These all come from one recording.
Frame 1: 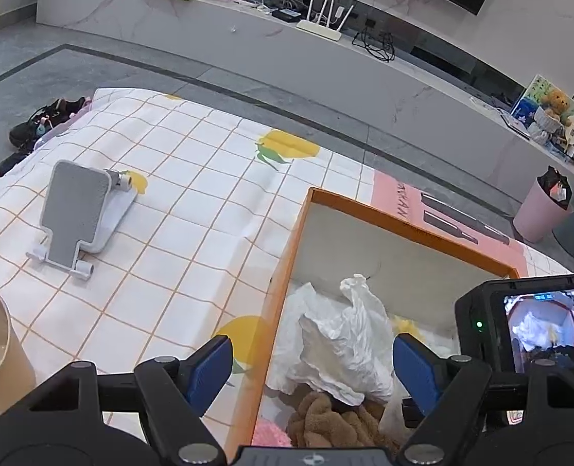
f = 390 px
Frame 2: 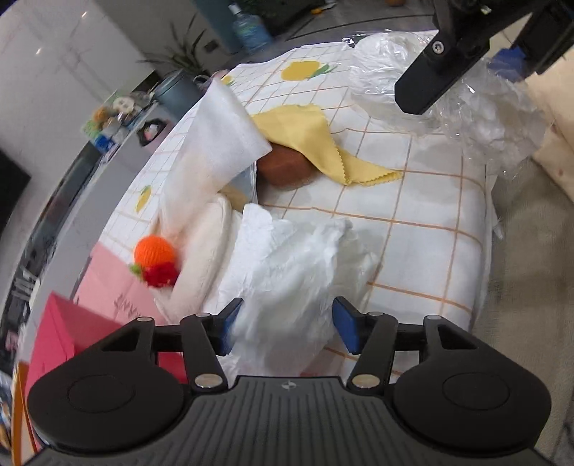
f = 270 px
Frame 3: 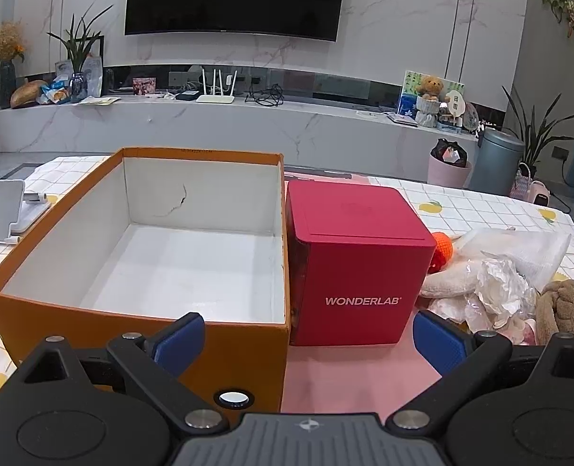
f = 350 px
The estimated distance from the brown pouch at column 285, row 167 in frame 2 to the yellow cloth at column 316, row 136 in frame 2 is 0.1 feet.
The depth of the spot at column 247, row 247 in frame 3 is 1.4 feet.
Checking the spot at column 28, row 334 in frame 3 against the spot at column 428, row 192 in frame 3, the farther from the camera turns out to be the spot at column 428, row 192 in frame 3.
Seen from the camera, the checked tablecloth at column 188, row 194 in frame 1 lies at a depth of 1.3 feet.
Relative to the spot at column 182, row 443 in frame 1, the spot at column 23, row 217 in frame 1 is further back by 0.8 feet.
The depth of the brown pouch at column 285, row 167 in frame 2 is 0.7 feet.
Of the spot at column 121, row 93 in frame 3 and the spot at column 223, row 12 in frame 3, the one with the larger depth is the spot at column 121, row 93 in frame 3.
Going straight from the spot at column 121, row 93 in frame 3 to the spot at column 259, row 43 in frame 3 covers 2.8 feet.
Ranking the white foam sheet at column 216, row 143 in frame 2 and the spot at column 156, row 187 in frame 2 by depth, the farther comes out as the spot at column 156, row 187 in frame 2.
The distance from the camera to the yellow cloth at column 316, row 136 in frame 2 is 0.6 feet.
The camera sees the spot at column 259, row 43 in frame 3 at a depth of 5.6 feet.
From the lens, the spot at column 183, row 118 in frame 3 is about 5.5 feet away.
